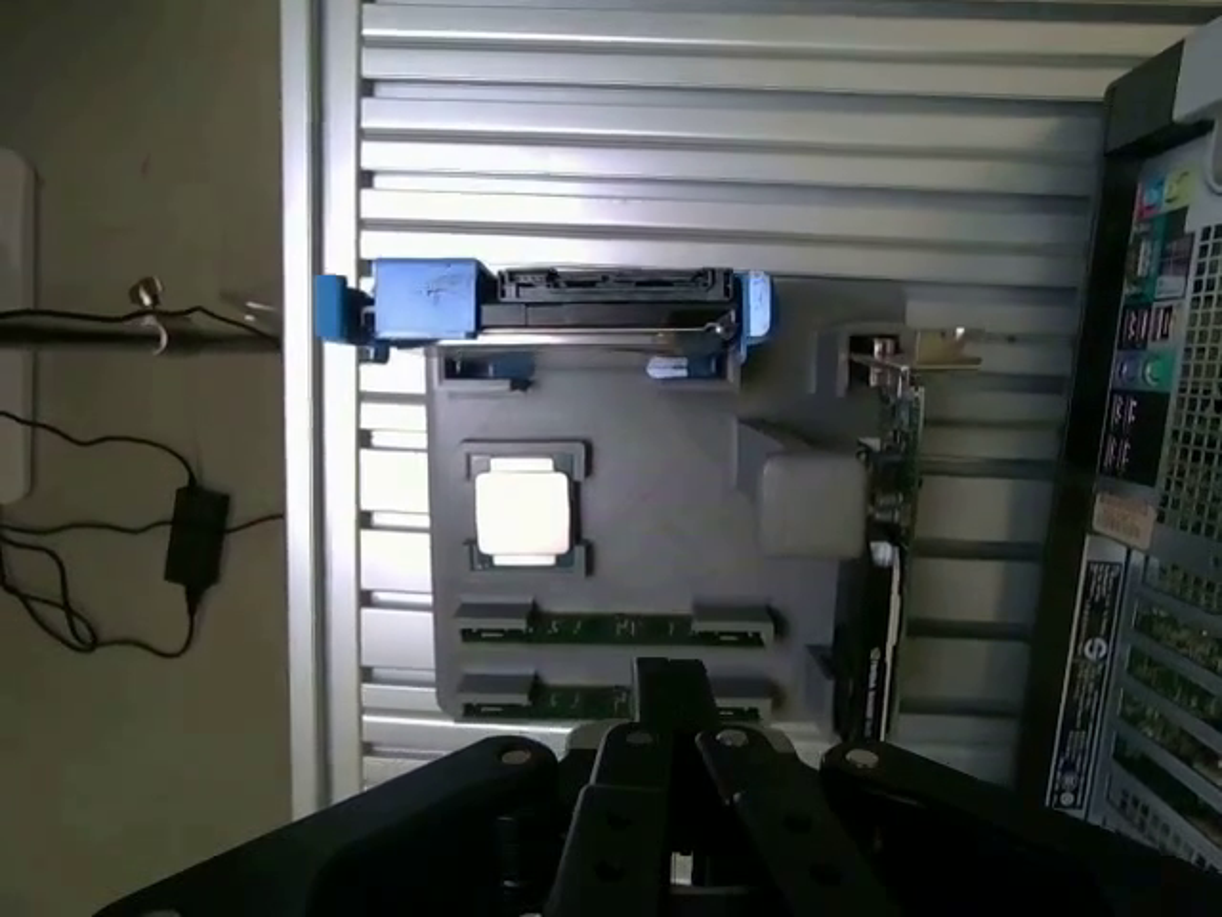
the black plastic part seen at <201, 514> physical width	90 mm
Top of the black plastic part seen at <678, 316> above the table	158 mm
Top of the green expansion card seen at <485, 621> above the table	32 mm
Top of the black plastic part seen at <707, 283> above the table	158 mm
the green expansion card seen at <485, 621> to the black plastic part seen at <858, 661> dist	159 mm
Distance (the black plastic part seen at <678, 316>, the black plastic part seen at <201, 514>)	1282 mm
